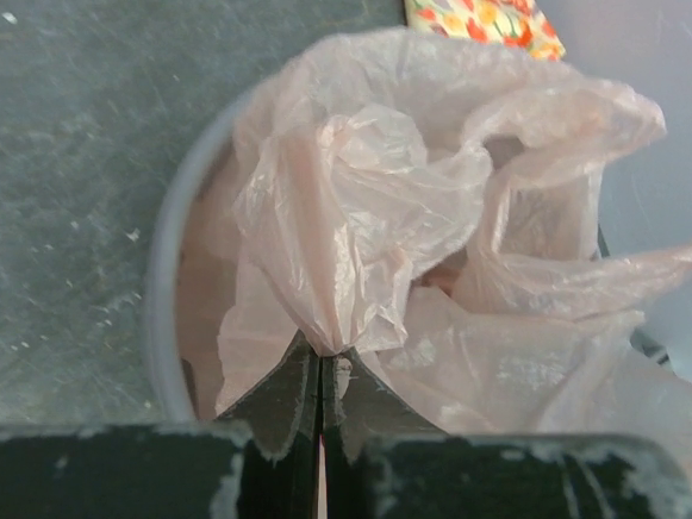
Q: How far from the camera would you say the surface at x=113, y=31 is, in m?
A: The surface at x=113, y=31 sits about 0.451 m away.
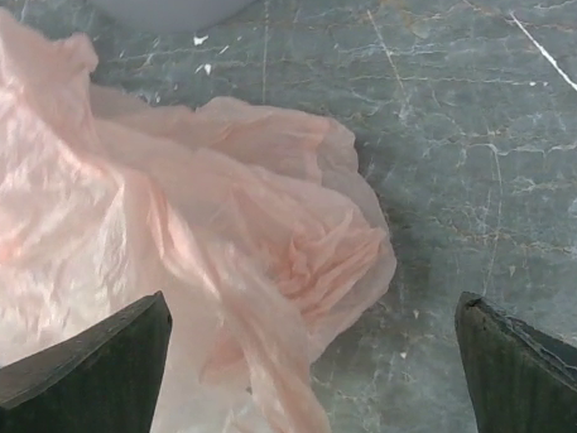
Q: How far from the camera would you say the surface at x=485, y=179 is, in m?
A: The surface at x=485, y=179 sits about 0.309 m away.
